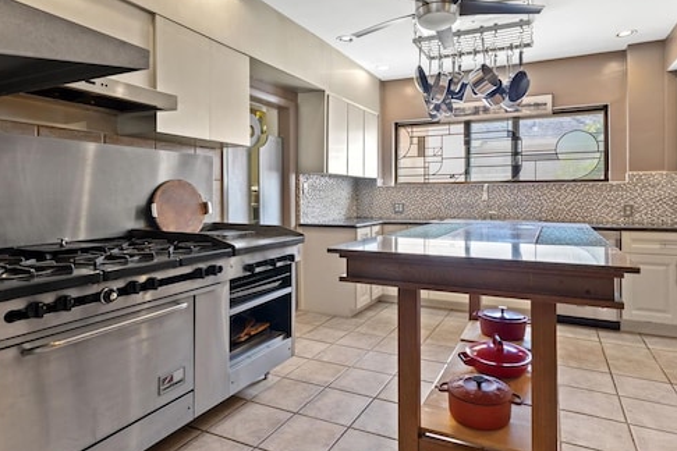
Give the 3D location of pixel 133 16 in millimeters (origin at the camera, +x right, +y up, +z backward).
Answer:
(-1075, 1107, -2192)

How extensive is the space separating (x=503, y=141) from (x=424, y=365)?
282 cm

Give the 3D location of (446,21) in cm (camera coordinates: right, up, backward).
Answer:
(59, 110, -213)

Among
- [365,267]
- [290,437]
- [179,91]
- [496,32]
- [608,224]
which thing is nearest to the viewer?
[365,267]

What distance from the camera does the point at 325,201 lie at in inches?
178

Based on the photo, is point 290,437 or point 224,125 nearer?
point 290,437

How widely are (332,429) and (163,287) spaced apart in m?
1.09

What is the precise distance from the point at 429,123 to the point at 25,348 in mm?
4421

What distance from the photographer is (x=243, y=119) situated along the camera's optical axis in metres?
2.93

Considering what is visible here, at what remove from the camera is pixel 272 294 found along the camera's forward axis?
2.55 metres

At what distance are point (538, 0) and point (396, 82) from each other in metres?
2.22

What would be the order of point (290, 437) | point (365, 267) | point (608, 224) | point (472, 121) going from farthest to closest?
point (472, 121), point (608, 224), point (290, 437), point (365, 267)

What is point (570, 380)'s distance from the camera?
2.57 m

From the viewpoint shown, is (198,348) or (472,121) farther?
(472,121)

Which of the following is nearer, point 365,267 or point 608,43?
point 365,267

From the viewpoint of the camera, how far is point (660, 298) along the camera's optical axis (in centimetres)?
328

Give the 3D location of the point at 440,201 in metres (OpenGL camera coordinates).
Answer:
(1.21, 0.29, -4.72)

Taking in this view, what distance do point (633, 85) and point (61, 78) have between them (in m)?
4.47

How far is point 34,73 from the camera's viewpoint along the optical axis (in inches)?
60.4

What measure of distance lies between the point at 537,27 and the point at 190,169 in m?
3.04

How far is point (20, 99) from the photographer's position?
6.46 ft

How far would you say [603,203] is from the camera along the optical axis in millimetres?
3923

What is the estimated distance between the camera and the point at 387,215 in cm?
502
